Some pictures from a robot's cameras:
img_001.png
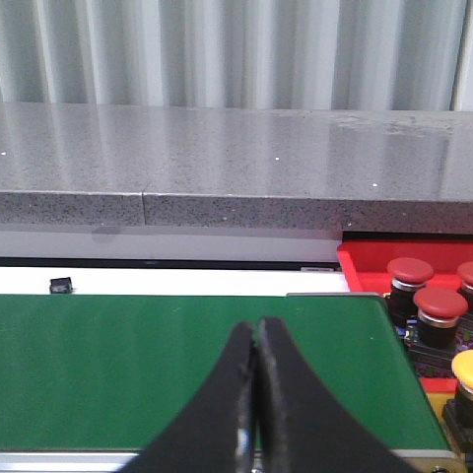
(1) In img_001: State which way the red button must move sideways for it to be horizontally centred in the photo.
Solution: left
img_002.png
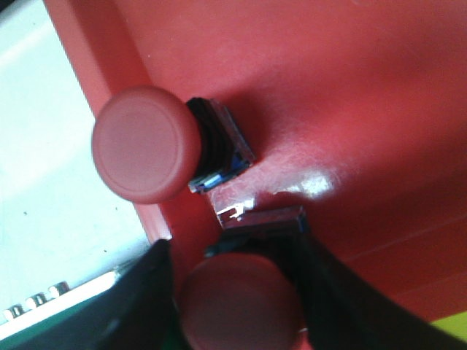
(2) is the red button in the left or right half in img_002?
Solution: left
